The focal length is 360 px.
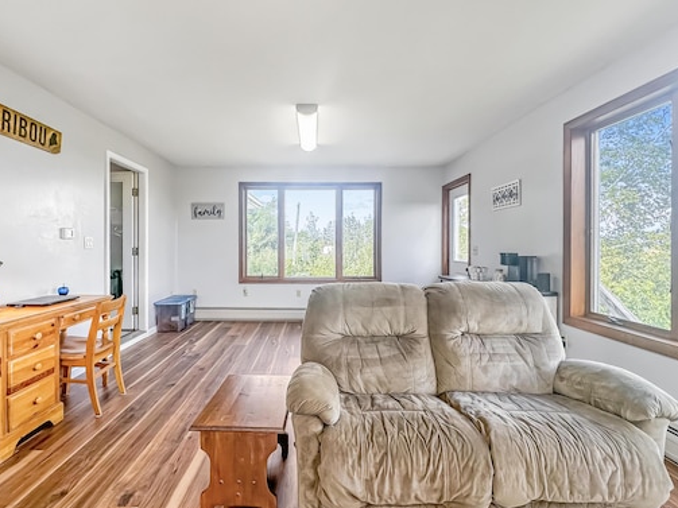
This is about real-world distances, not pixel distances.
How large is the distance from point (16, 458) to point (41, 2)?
2.52 m

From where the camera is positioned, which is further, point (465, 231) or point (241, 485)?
point (465, 231)

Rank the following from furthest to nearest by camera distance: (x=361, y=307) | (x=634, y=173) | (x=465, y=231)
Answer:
(x=465, y=231)
(x=634, y=173)
(x=361, y=307)

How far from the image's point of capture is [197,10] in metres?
1.90

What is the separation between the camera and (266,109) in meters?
3.30

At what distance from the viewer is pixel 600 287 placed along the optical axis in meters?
2.95

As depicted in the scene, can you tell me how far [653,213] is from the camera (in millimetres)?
2510

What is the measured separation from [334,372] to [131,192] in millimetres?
4005

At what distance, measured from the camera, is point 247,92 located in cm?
293

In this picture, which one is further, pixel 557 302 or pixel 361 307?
pixel 557 302

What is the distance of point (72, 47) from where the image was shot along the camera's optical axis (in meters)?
2.18

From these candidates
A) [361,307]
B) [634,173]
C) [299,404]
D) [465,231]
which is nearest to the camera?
[299,404]

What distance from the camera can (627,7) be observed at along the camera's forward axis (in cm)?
206

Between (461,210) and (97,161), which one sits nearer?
(97,161)

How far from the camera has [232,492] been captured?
1.56 meters

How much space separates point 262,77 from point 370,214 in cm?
355

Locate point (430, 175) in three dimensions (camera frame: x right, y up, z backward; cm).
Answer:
(145, 126, -597)

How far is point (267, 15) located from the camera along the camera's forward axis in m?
1.98

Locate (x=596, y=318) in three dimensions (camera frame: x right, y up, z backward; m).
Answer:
(1.96, -0.50, -2.92)

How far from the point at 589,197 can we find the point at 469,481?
2.57 meters

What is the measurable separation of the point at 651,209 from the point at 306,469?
2.68 metres

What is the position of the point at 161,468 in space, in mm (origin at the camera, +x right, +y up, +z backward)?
(-996, -1193, -1892)

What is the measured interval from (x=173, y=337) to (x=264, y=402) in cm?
335
